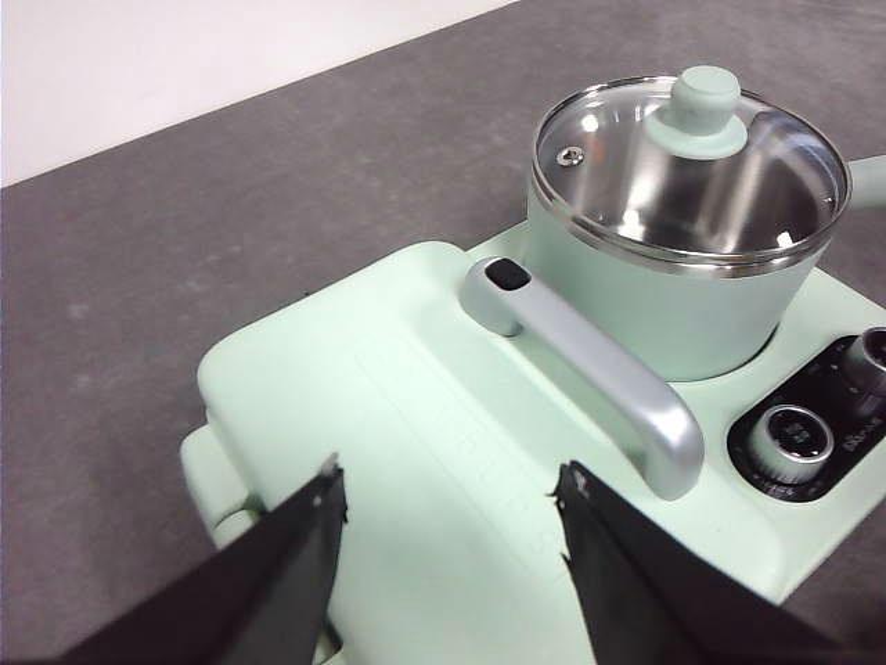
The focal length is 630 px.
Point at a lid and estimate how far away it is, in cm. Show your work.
Position in the image: (712, 165)
Opposite edges: (533, 155), (849, 184)
Span in the image = sqrt((849 - 533)**2 + (184 - 155)**2) = 317 px
True span ~ 15.6 cm
Depth = focal length * true span / span in the image = 630 * 15.6 / 317 = 31.0 cm
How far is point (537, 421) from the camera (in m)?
0.287
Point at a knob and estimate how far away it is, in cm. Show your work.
Position in the image: (792, 442)
Opposite edges: (768, 475), (812, 411)
Span in the image = sqrt((812 - 768)**2 + (475 - 411)**2) = 78 px
True span ~ 3.7 cm
Depth = focal length * true span / span in the image = 630 * 3.7 / 78 = 29.9 cm
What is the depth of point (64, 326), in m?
0.453
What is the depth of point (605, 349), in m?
0.268
